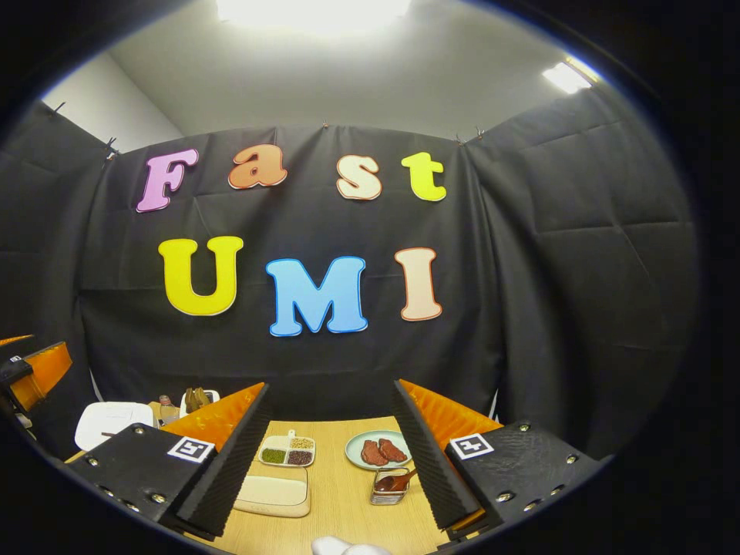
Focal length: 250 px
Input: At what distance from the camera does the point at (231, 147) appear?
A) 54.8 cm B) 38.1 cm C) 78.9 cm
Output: C
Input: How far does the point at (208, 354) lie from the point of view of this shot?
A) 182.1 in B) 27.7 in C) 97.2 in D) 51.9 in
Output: B
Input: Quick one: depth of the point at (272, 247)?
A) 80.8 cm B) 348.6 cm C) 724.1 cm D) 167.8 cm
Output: A
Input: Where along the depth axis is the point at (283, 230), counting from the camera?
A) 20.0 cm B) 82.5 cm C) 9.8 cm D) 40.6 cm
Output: B
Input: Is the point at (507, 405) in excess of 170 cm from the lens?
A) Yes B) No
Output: B
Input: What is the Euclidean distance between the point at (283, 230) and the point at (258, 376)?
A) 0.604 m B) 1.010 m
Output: A
